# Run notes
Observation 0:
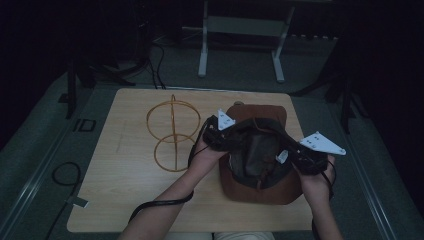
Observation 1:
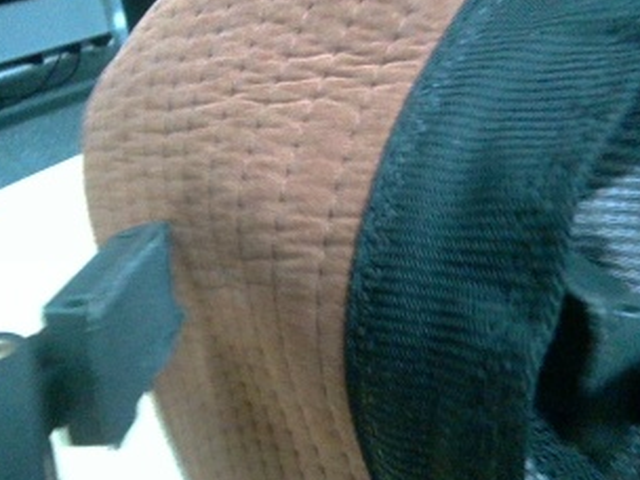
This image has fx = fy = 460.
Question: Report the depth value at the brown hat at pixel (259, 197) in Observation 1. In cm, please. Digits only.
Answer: 8.8

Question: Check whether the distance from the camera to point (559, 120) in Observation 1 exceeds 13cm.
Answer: No

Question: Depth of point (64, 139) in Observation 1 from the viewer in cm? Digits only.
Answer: 147.5

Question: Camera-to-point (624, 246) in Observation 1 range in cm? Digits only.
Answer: 12.9

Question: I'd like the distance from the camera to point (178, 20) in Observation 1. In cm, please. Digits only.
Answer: 10.4

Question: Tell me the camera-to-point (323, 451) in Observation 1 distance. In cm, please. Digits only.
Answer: 9.2

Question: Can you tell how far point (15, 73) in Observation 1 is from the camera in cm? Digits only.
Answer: 169.0

